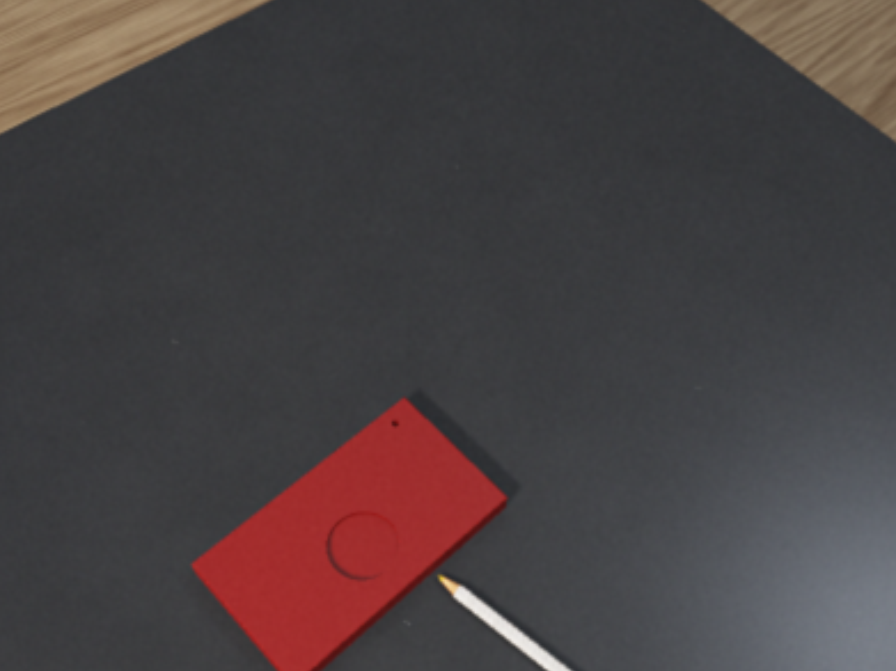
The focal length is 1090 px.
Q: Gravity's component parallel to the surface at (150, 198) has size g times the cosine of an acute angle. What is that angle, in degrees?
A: 90°
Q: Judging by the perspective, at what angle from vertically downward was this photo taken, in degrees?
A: 33°
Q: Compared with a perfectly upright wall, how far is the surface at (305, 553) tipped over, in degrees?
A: 90°
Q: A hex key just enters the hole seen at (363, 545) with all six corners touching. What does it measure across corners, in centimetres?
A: 4 cm
